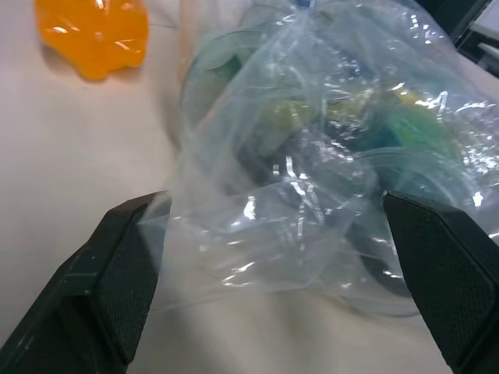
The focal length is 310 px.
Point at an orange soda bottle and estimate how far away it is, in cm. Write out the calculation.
Position in the image: (101, 35)
Opposite edges: (43, 40), (146, 40)
Span in the image = 146 - 43 = 103 px
True span ≈ 5.4 cm
Depth = focal length * true span / span in the image = 310 * 5.4 / 103 = 16.3 cm
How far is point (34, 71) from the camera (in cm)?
18.2
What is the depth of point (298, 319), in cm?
12.7
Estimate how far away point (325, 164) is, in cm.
11.2
